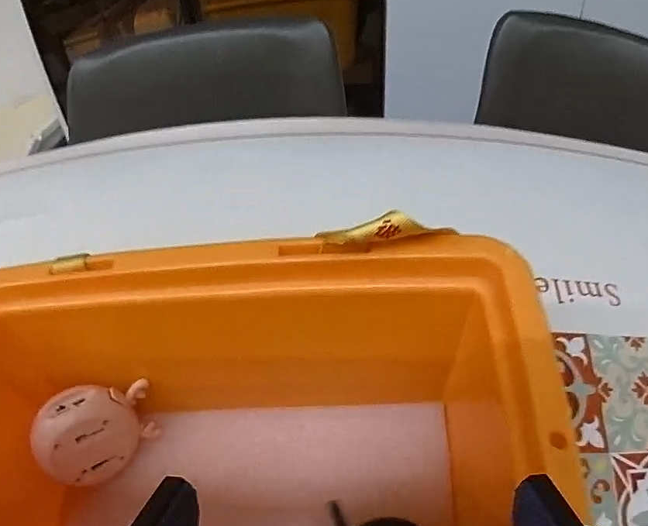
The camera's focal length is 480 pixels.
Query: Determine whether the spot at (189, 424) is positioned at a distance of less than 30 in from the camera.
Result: Yes.
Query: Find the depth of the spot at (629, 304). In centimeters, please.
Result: Roughly 35.0 cm.
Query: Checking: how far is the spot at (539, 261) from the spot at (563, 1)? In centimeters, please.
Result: Roughly 71.3 cm.
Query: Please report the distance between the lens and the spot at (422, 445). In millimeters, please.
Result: Roughly 268 mm.
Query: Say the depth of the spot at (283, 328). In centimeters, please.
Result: Roughly 22.8 cm.
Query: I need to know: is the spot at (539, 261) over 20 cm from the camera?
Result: Yes.
